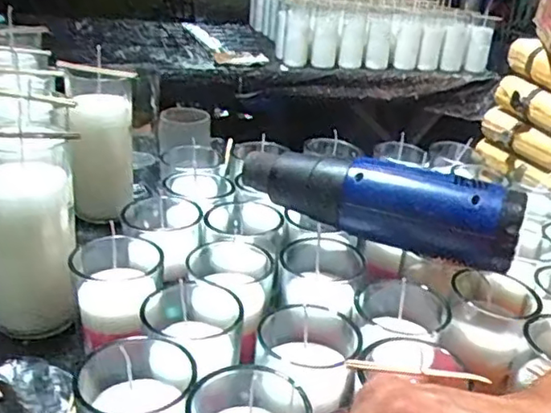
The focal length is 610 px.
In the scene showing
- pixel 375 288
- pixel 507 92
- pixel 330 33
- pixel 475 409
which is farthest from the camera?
pixel 330 33

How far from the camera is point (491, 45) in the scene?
6.000 ft

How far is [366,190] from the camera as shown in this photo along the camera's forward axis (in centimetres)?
50.0

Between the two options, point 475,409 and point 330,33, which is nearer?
point 475,409

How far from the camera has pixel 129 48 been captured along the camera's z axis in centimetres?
161.5

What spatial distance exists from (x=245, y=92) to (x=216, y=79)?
0.09 metres

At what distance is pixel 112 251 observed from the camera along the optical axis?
1.702 feet

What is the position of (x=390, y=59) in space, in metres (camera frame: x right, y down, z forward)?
(0.332, -0.426, 1.744)

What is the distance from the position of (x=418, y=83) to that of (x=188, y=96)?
2.185ft

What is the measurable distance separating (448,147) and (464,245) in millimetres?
337

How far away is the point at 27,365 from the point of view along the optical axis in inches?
19.24

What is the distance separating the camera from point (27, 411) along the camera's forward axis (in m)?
0.45

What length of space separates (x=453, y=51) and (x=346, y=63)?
366mm

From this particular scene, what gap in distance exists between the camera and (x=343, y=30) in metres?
1.70

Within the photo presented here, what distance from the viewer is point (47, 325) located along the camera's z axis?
0.52 metres

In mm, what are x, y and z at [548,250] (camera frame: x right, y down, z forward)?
(283, 45, 618)

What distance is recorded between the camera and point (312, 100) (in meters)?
1.61

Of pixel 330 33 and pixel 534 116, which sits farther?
pixel 330 33

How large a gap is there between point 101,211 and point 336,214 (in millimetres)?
356

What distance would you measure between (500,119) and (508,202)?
40.2 cm

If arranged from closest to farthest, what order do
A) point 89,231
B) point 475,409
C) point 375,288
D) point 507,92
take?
point 475,409, point 375,288, point 89,231, point 507,92

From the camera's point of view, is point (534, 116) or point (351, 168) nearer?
point (351, 168)

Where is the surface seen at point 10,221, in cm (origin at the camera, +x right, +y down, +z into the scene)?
(-20.6, 1.2, 48.6)
